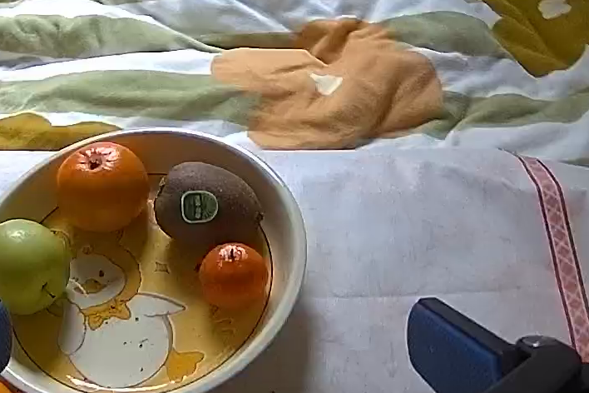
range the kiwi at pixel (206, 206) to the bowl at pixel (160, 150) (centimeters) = 8
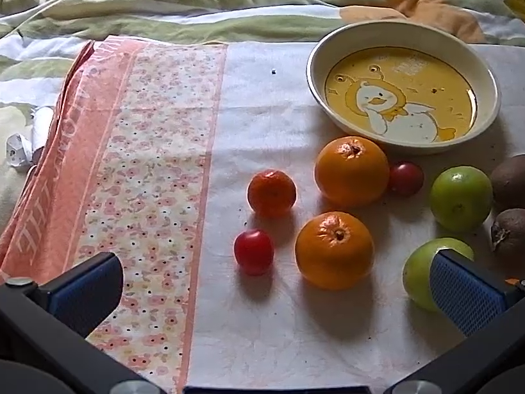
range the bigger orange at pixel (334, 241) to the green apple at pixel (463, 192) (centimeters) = 11
